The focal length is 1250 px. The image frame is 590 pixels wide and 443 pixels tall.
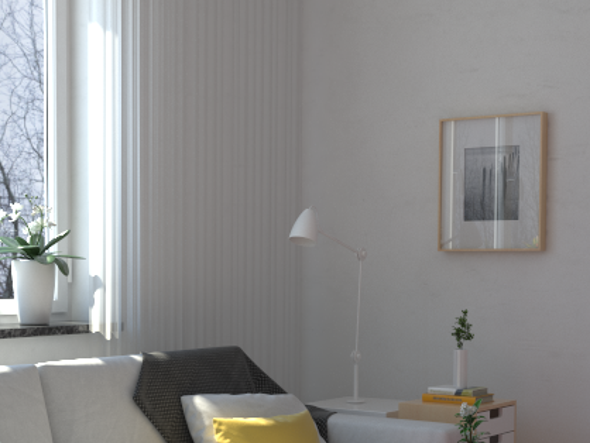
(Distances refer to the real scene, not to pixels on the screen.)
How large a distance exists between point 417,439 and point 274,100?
1.64 meters

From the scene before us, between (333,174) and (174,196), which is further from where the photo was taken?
(333,174)

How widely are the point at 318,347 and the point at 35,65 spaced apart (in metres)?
1.76

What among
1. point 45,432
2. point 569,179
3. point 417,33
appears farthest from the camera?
point 417,33

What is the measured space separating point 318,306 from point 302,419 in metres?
1.40

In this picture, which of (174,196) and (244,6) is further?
(244,6)

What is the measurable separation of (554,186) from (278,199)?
3.63 feet

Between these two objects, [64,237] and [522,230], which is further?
[522,230]

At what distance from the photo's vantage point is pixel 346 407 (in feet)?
15.6

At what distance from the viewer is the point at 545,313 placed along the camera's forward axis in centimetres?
486

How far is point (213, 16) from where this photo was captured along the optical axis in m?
4.84

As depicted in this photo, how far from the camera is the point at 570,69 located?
4849 millimetres

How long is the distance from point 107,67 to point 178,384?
1.12 m

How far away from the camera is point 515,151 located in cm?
491

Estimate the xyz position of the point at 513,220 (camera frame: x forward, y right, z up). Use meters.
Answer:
(4.90, 0.83, 0.00)

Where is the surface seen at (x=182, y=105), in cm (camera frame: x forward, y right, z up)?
(468, -42, 43)

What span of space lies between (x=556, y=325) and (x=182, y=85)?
168cm

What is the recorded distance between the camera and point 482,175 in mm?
4984

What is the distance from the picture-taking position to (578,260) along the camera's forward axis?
4800 mm

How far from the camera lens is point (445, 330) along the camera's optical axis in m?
5.09

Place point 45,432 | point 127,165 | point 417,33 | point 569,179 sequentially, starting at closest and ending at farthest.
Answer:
1. point 45,432
2. point 127,165
3. point 569,179
4. point 417,33

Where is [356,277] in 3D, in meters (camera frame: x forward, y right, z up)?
(5.33, 0.26, -0.24)

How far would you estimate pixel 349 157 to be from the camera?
537 cm
